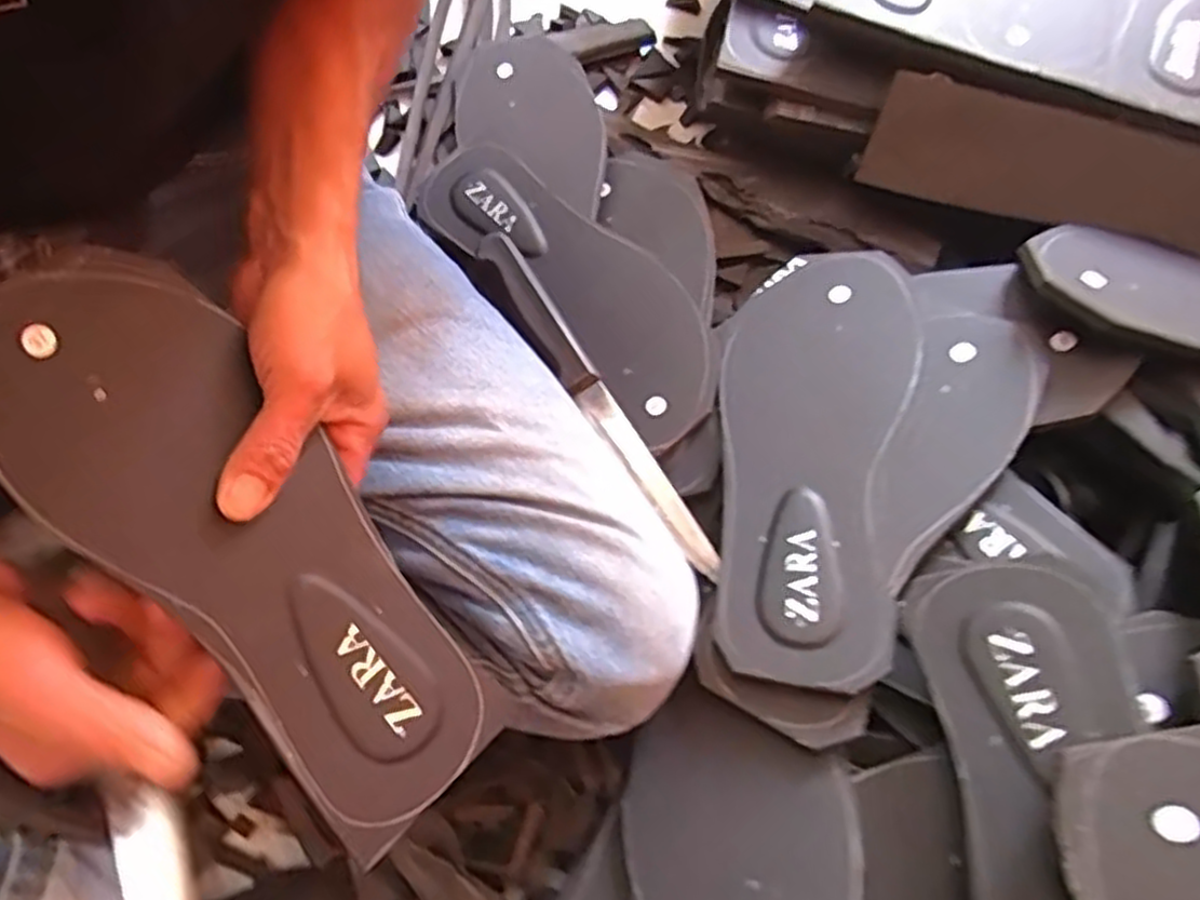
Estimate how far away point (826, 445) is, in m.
0.415
